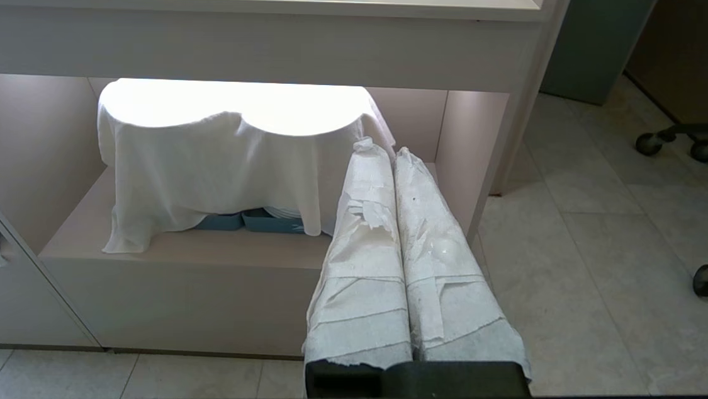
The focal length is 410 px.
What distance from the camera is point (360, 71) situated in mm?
526

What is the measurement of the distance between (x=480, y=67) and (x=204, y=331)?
2.867 feet

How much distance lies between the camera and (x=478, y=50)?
19.69 inches

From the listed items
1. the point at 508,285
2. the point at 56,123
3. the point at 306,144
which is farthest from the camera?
the point at 508,285

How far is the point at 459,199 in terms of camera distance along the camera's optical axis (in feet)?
2.57

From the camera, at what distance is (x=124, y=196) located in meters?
0.80

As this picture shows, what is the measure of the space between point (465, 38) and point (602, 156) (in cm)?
155.0

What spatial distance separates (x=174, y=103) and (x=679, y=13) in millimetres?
2329

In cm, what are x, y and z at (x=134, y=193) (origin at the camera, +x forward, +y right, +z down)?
(80.4, -43.2, -1.2)

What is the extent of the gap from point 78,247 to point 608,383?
4.359 feet

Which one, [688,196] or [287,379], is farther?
[688,196]

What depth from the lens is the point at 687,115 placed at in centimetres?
190.5

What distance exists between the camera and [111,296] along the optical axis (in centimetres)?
91.2

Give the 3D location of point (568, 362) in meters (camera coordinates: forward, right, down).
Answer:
(1.113, 0.587, 0.444)

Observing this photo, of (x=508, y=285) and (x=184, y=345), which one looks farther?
(x=508, y=285)

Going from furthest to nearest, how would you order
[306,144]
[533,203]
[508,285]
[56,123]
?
1. [533,203]
2. [508,285]
3. [56,123]
4. [306,144]

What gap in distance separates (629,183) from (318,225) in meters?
1.45

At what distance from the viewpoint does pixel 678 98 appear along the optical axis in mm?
1951

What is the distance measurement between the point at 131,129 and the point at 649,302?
4.857 feet

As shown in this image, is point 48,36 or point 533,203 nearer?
point 48,36

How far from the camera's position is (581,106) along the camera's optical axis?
6.560 ft

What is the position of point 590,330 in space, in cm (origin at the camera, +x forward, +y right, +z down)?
(117.6, 68.4, 37.9)

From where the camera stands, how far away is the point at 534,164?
1676 mm
